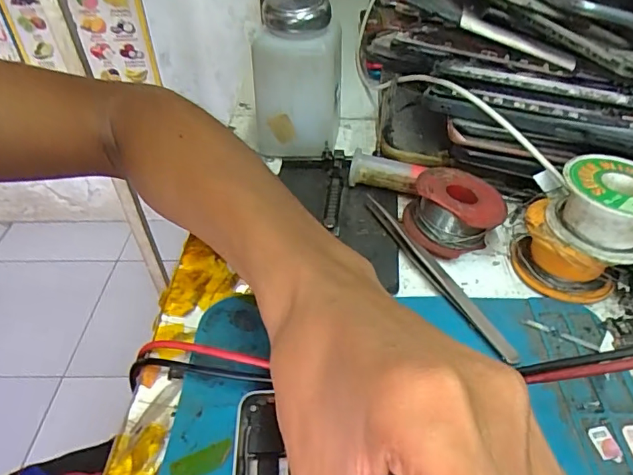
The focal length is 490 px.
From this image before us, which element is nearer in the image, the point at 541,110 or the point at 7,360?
the point at 541,110

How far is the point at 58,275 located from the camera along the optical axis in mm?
1653

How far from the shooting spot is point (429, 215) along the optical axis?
0.902 ft

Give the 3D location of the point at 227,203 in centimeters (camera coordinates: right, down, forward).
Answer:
(-4.1, -1.6, 22.8)

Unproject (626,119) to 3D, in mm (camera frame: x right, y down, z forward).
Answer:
(180, -68, 279)

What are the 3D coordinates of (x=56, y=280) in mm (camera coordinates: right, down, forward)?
(-846, 139, 1651)

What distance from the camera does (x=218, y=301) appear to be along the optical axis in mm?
255

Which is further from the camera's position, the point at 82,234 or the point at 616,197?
the point at 82,234

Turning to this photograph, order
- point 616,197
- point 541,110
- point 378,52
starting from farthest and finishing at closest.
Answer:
point 378,52 > point 541,110 > point 616,197

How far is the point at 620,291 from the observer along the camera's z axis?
0.25m

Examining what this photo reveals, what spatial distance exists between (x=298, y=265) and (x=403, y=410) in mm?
86

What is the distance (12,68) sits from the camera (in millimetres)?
299

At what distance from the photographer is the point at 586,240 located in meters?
0.24

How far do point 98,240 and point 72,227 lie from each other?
161mm

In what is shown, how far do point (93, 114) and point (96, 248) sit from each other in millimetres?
1476

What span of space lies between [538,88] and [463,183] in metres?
0.08

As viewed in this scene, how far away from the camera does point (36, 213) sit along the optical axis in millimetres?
1808

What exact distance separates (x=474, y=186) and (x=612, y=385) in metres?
0.12

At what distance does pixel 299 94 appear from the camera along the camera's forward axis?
32.8cm

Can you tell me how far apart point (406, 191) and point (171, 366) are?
17.4cm

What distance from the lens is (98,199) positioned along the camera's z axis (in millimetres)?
1757

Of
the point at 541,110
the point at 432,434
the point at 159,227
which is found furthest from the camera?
the point at 159,227

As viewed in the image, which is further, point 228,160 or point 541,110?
point 541,110
